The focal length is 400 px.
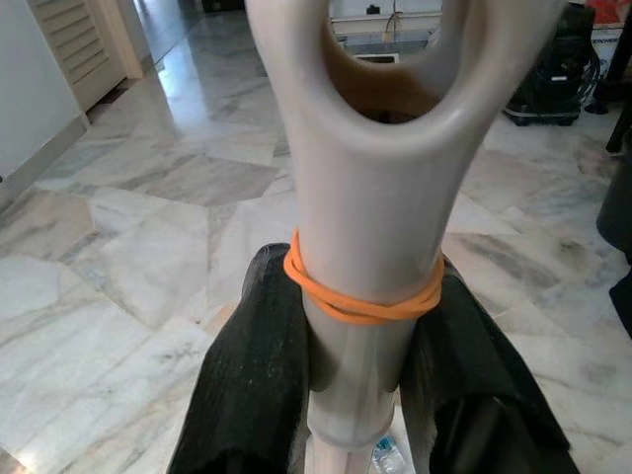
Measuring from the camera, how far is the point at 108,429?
818 millimetres

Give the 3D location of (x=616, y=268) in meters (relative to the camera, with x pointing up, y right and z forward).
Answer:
(-0.083, 0.760, 1.026)

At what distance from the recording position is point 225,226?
50.16 inches

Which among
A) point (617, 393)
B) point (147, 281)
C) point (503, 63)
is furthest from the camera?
point (147, 281)

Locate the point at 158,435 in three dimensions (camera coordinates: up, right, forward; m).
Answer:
(-0.399, -0.320, 0.800)

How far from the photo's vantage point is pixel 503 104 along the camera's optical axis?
0.072 m

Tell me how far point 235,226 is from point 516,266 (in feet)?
2.686

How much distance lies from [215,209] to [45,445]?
0.769 metres

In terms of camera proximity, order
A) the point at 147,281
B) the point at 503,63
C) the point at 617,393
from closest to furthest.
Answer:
the point at 503,63, the point at 617,393, the point at 147,281

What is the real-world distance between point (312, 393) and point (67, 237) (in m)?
1.466

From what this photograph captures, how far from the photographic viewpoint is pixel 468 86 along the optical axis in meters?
0.063

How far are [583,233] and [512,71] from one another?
4.203 feet

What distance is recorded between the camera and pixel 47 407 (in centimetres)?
86.4

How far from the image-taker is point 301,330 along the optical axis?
6.9cm

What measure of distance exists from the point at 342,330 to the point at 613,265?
1.230 metres

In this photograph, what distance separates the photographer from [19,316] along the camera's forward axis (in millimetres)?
1061

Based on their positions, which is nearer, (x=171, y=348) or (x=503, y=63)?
(x=503, y=63)

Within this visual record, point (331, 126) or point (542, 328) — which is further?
point (542, 328)

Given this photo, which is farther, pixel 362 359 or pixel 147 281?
pixel 147 281

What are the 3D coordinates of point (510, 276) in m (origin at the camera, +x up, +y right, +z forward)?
(-0.106, 0.489, 1.030)

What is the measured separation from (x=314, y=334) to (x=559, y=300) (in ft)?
3.525

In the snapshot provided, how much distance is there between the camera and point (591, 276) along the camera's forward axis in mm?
1010

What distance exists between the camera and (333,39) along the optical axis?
6.5 centimetres
